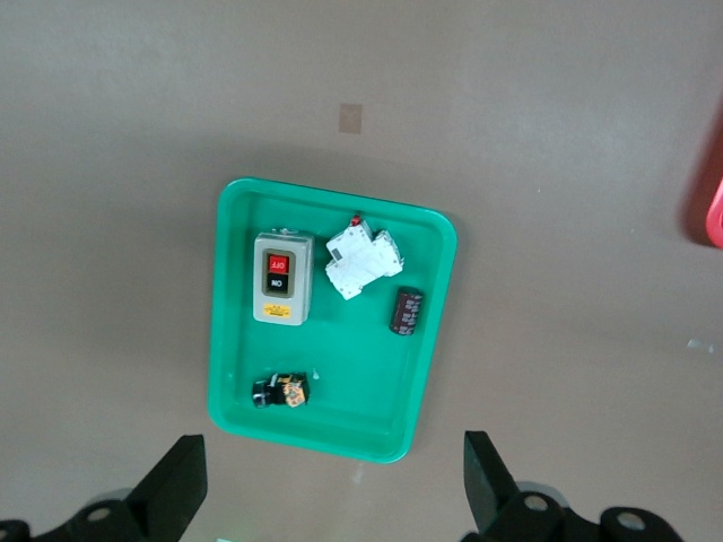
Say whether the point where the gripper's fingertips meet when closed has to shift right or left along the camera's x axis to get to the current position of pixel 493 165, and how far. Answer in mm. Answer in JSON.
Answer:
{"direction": "right", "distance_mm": 146}

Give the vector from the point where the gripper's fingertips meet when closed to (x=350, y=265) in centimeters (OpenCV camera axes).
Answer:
(-0.5, -7.3, 31.3)

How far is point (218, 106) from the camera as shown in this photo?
0.474m

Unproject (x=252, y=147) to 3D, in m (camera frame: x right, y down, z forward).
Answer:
(-0.125, -0.142, 0.483)

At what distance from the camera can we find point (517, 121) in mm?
448

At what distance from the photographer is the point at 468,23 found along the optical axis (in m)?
0.425

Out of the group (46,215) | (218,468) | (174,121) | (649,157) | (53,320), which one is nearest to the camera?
(649,157)

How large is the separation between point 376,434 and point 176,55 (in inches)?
19.95

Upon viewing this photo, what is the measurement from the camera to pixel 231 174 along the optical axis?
49.6 centimetres

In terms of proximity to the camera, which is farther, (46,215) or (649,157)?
(46,215)

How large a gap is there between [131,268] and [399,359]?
1.160 ft

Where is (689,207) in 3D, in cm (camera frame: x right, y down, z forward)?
(34.1, -7.2, 45.6)

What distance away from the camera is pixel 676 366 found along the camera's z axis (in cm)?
51.1

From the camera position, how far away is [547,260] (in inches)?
19.25

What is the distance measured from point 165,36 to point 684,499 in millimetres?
836

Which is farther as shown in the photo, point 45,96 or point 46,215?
point 46,215

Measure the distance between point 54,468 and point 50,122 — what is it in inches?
20.09

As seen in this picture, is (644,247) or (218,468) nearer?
(644,247)

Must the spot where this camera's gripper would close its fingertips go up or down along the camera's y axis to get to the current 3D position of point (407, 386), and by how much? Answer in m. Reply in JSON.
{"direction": "down", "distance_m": 0.075}

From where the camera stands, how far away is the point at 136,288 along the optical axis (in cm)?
55.3

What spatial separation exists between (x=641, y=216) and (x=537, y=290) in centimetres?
13.2

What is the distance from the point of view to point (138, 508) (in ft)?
0.366

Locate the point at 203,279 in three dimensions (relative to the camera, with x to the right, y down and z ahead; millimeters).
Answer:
(-199, 4, 539)

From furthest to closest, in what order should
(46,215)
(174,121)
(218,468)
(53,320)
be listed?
(218,468) → (53,320) → (46,215) → (174,121)

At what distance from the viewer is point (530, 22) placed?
16.52 inches

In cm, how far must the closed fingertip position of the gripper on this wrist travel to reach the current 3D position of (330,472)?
49.7

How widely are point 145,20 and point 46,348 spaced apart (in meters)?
0.444
